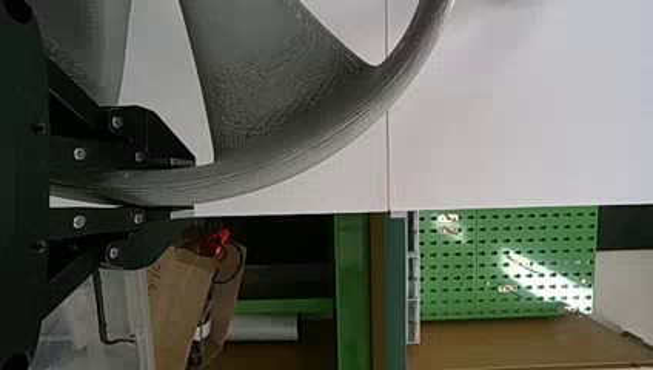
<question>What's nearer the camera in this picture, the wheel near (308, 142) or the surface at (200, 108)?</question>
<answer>the wheel near (308, 142)</answer>
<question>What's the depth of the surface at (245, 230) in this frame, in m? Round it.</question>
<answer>1.34m</answer>
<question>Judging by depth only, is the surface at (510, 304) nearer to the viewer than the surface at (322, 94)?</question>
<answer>no</answer>
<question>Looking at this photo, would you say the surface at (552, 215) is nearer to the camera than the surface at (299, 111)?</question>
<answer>no</answer>
